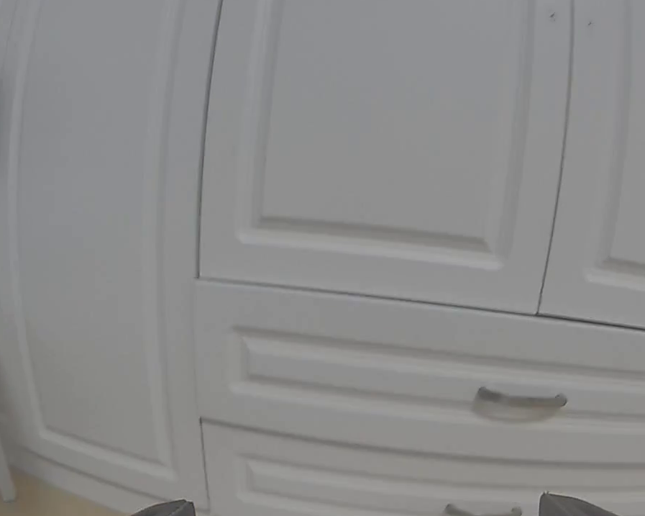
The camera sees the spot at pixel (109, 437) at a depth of 50.7 cm.
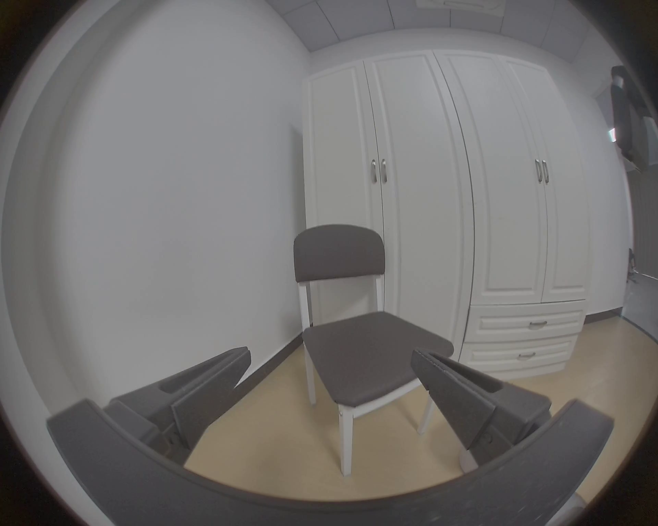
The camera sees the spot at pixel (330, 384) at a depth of 34.2 cm.
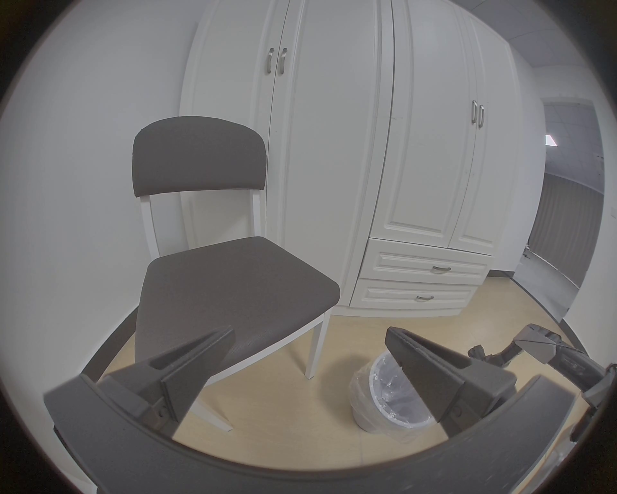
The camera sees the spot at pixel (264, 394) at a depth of 44.1 cm.
